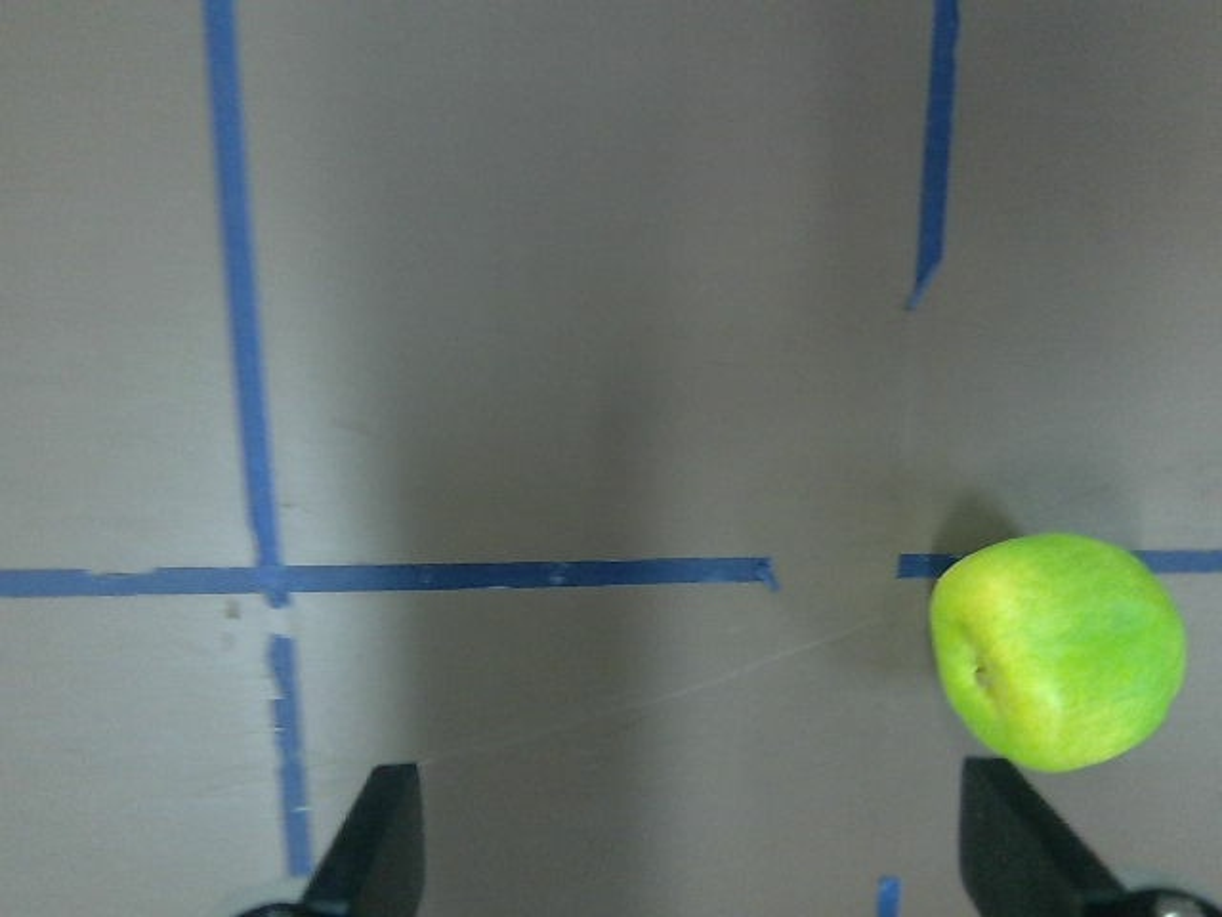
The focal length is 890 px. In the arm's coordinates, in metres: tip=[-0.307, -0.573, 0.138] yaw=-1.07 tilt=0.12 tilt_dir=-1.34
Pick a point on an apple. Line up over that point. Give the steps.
Apple: at (1058, 631)
Spot straight below the gripper: (598, 548)
Offset right in the picture ≈ 0.150 m
Offset up in the picture ≈ -0.023 m
Picture right, in the arm's axes = (cos(yaw), sin(yaw)) = (cos(-1.07), sin(-1.07)) = (0.480, -0.877)
Picture up, in the arm's axes = (-sin(yaw), cos(yaw)) = (0.877, 0.480)
Move = offset right × picture right + offset up × picture up = 0.150 × (0.480, -0.877) + (-0.023) × (0.877, 0.480) = (0.052, -0.143) m
Goal = tip + move = (-0.307, -0.573) + (0.052, -0.143) = (-0.255, -0.716) m
Length of the move = √(0.052² + (-0.143)²) = 0.152 m
Already lined up (within 0.02 m)? 0.152 ≥ 0.02, so no
